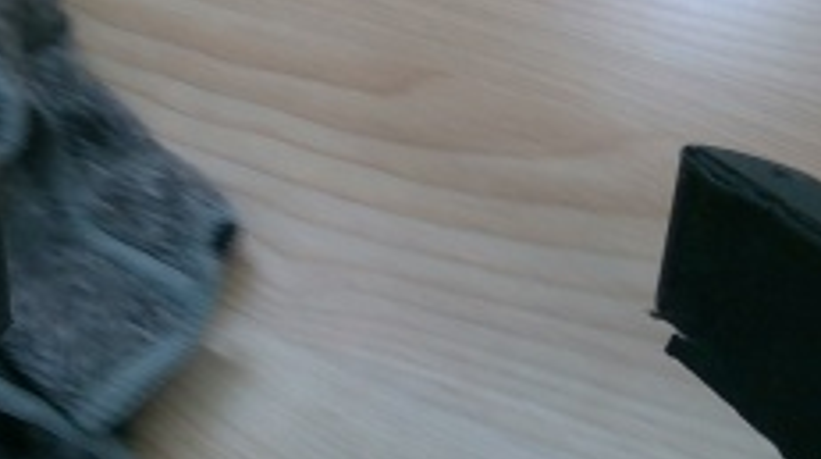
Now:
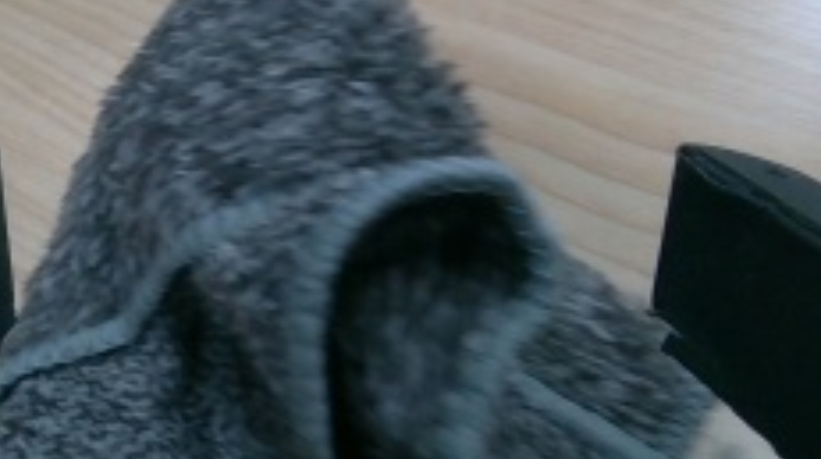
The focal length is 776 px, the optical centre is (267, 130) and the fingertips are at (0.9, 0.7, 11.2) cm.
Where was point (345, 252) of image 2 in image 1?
out of view
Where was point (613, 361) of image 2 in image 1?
[159, 212]
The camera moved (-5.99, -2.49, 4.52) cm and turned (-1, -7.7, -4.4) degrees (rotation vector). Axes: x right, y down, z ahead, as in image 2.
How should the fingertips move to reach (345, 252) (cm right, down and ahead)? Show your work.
Match in image 1: out of view, so can't triangulate
Depth by eye ≈ 7.7 cm
Right of the camera = (x − centre x) × depth ÷ focal length = (345 − 267) × 7.7 ÷ 776 = 0.8 cm
Down from the camera = (y − centre y) × depth ÷ focal length = (252 − 130) × 7.7 ÷ 776 = 1.2 cm
From the fingertips = (right, down, depth) − fingertips = (0.8, 1.2, 7.7) − (0.9, 0.7, 11.2) = (-0.1, 0.5, -3.5) cm
Between the fingers? maybe
